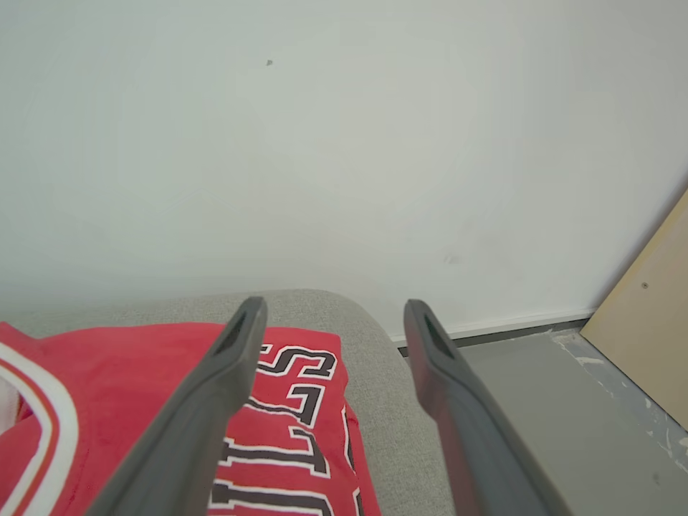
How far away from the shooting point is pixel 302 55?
362 millimetres

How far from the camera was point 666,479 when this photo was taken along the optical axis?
668mm

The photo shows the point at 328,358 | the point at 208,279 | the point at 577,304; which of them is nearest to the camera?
the point at 328,358

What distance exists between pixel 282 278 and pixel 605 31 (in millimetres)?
560

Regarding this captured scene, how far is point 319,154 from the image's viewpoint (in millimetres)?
435

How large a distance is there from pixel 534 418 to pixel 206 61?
2.816 ft

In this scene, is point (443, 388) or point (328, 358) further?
point (328, 358)

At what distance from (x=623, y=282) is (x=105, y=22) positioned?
44.04 inches

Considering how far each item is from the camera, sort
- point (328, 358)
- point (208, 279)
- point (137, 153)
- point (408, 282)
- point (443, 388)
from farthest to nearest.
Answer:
point (408, 282)
point (208, 279)
point (137, 153)
point (328, 358)
point (443, 388)

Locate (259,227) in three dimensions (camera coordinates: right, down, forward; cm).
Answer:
(-11.4, -4.0, 47.0)

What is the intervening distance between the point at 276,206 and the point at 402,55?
0.764 feet

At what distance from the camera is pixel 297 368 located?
24.4 cm

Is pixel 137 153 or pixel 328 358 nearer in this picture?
pixel 328 358

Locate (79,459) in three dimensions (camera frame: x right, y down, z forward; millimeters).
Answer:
(-128, 98, 163)

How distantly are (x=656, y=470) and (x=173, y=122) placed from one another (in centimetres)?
103.4

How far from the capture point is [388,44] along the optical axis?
38.2 cm

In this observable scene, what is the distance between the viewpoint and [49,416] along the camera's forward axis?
177mm

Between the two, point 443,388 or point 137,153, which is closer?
point 443,388

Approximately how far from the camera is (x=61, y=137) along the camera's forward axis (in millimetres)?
334

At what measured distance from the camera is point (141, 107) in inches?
13.47

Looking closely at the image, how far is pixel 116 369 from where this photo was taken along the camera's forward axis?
0.213m

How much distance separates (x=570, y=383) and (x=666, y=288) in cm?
31.2

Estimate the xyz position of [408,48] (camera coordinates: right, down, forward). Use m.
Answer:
(0.073, -0.235, 0.391)
